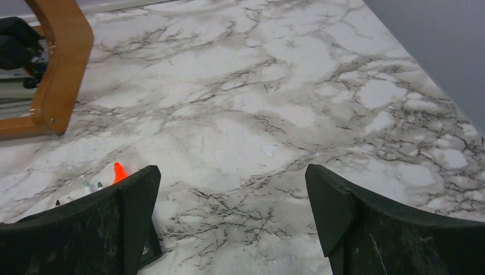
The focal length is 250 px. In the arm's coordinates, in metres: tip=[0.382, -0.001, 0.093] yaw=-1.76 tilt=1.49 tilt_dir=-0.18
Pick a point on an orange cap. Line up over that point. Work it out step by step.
Orange cap: at (118, 173)
Going straight down, the gripper lands at: (241, 214)
Offset right in the image ≈ -0.114 m
Offset up in the image ≈ 0.037 m
Image right, in the arm's axes = (cos(yaw), sin(yaw)) = (cos(-1.76), sin(-1.76)) = (-0.188, -0.982)
Image up, in the arm's axes = (-sin(yaw), cos(yaw)) = (0.982, -0.188)
Move = offset right × image right + offset up × image up = -0.114 × (-0.188, -0.982) + 0.037 × (0.982, -0.188) = (0.058, 0.105) m
New position = tip + move = (0.382, -0.001) + (0.058, 0.105) = (0.440, 0.104) m
Distance to move = √(0.058² + 0.105²) = 0.120 m
Already lined up (within 0.02 m)? 0.120 ≥ 0.02, so no
